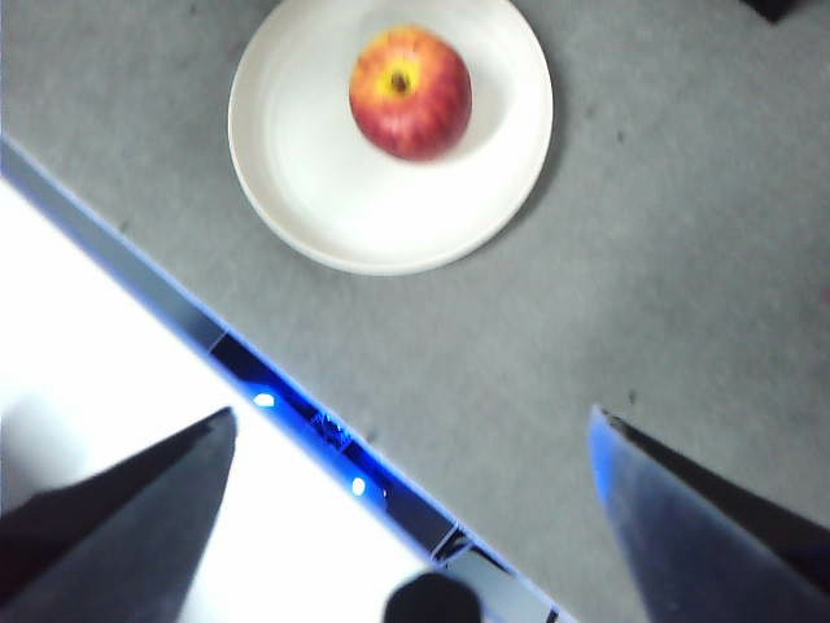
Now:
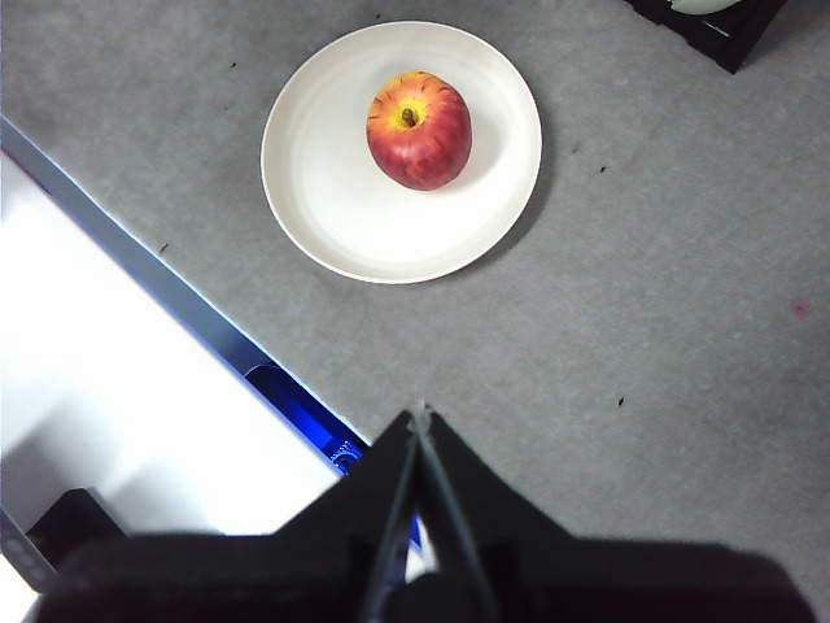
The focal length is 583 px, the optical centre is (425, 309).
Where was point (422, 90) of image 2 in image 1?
[413, 49]
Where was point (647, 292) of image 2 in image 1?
[665, 278]
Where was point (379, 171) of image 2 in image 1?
[365, 142]
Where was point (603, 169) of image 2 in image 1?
[621, 136]
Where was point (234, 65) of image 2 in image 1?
[193, 10]
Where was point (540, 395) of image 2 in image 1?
[545, 392]
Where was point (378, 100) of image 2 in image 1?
[362, 61]
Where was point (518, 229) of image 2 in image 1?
[523, 206]
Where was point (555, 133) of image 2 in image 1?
[567, 92]
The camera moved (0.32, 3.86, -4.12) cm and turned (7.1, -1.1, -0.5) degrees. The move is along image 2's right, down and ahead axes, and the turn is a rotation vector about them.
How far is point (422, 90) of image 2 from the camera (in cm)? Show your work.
In image 1: (413, 49)
Lens distortion: small
With the camera's turn undone = (413, 49) rotated by (-7.1, 1.1, 0.5) degrees = (426, 131)
Parallax in y = 131 − 90 = 41 px
Pixels from centre = 131 − 309 = -178 px
Depth = (focal length × move down − pixels from centre × move ahead) / parallax = (583 × 3.86 − (-178) × (-4.12)) / 41 = (2250.38 − 733.36) / 41 = 1517.02 / 41 = 37.0 cm
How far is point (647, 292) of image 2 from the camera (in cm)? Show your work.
In image 1: (665, 278)
Lens distortion: small
With the camera's turn undone = (665, 278) rotated by (-7.1, 1.1, 0.5) degrees = (678, 353)
Parallax in y = 353 − 292 = 61 px
Pixels from centre = 353 − 309 = 44 px
Depth = (focal length × move down − pixels from centre × move ahead) / parallax = (583 × 3.86 − 44 × (-4.12)) / 61 = (2250.38 − (-181.28)) / 61 = 2431.66 / 61 = 39.9 cm
